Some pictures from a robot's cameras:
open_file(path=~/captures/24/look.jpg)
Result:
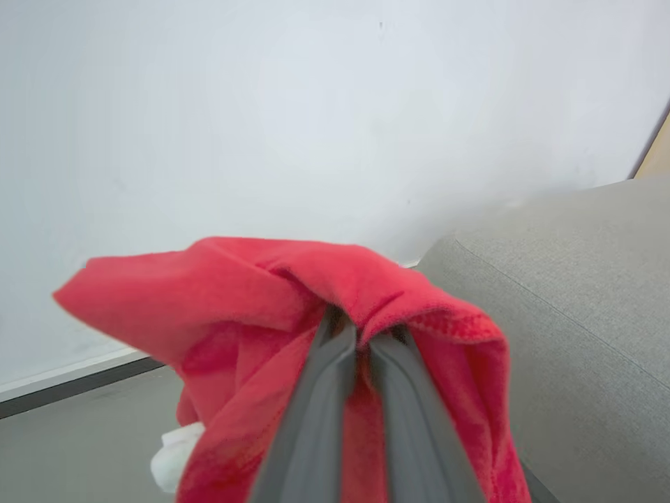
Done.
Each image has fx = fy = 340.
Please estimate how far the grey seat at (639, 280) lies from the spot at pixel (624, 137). Approximately 112.4 cm.
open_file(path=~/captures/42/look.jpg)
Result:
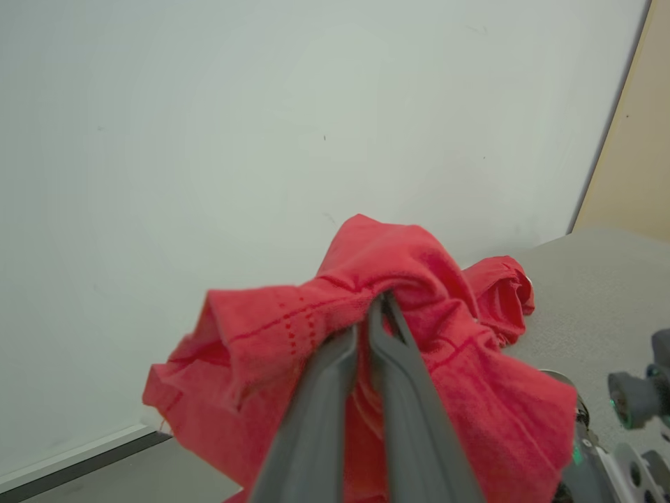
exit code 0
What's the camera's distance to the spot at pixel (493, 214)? Approximately 112.8 cm.
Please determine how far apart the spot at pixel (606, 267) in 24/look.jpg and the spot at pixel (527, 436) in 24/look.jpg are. Approximately 26.2 cm.
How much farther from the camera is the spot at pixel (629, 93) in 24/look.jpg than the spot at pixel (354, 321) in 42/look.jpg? 95.4 cm.
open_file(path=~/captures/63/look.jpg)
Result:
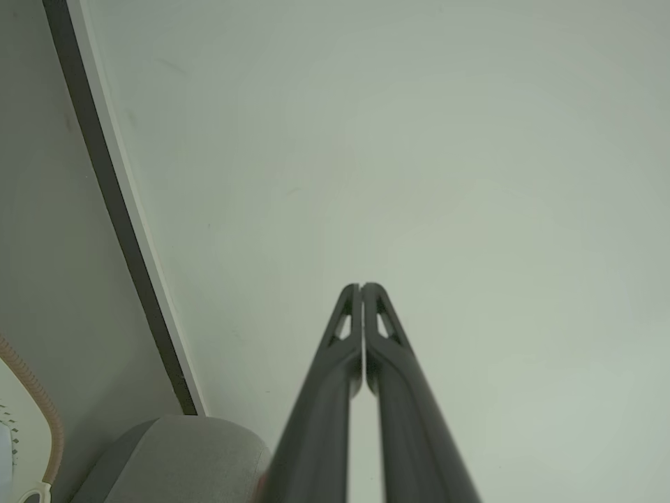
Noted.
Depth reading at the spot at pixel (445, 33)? Approximately 51.9 cm.
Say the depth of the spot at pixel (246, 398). Approximately 91.7 cm.
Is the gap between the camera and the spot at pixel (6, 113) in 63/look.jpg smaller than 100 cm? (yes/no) Yes.
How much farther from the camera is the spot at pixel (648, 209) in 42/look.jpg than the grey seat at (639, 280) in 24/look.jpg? 85.8 cm.
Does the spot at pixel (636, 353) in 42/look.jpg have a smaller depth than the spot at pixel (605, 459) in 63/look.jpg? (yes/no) Yes.
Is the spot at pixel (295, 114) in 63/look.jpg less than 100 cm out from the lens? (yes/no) Yes.
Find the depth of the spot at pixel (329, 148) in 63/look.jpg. Approximately 61.1 cm.
